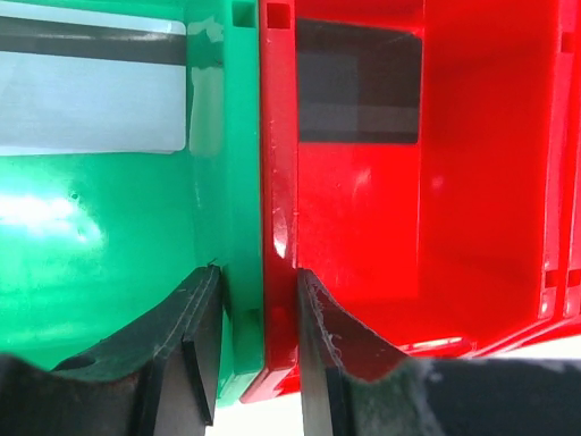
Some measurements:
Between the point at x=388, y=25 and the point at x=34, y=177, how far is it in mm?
My estimate is 177 mm.
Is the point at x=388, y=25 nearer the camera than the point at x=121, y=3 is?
no
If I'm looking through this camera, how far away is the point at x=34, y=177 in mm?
That's 186 mm.
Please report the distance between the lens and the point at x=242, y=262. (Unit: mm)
131 mm or so.
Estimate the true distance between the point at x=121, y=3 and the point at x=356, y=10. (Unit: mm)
Close to 102 mm.
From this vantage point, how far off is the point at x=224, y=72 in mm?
Depth: 123 mm.
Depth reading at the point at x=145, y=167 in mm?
Roughly 198 mm from the viewpoint.
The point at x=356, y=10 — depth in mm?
That's 202 mm.
